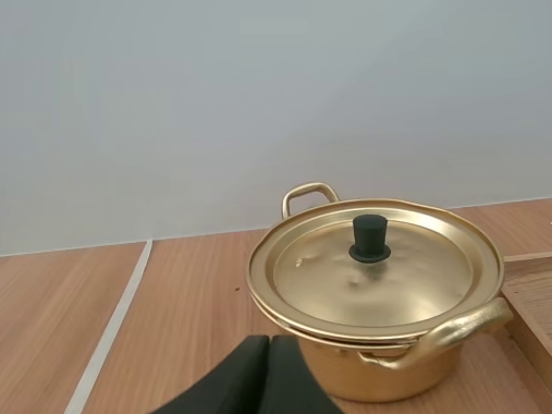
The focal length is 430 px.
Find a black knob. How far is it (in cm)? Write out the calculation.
Pixel: (370, 250)
Edges: (370, 215), (370, 263)
Size in the image = 263 - 215 = 48 px
Real size: about 3.1 cm
Distance = focal length * real size / size in the image = 430 * 3.1 / 48 = 27.8 cm
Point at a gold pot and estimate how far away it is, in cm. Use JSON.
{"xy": [382, 282], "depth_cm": 26.3}
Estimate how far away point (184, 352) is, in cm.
33.0
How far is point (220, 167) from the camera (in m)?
0.460
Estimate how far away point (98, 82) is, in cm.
40.6
